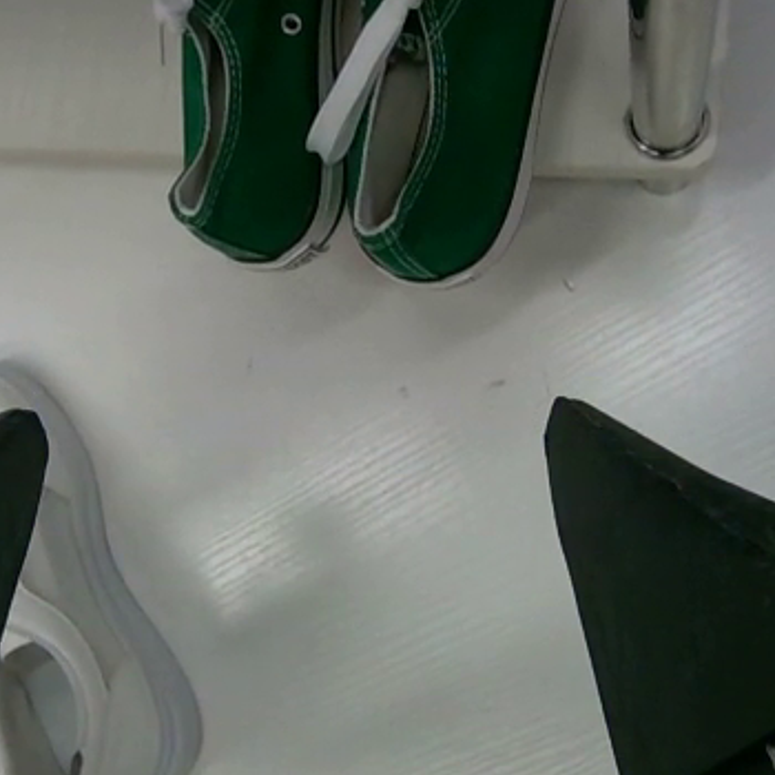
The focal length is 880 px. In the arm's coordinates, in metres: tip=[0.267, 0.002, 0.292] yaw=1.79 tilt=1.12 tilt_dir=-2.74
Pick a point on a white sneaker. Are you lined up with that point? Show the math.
White sneaker: at (94, 709)
Where the gripper would land if lowered straight down: (531, 470)
Offset right in the picture ≈ -0.185 m
Offset up in the picture ≈ -0.101 m
Picture right, in the arm's axes = (cos(yaw), sin(yaw)) = (cos(1.79), sin(1.79)) = (-0.217, 0.976)
Picture up, in the arm's axes = (-sin(yaw), cos(yaw)) = (-0.976, -0.217)
Move = offset right × picture right + offset up × picture up = -0.185 × (-0.217, 0.976) + (-0.101) × (-0.976, -0.217) = (0.139, -0.159) m
Goal = tip + move = (0.267, 0.002) + (0.139, -0.159) = (0.406, -0.157) m
Length of the move = √(0.139² + (-0.159)²) = 0.211 m
Lined up (within 0.02 m)? 0.211 ≥ 0.02, so no
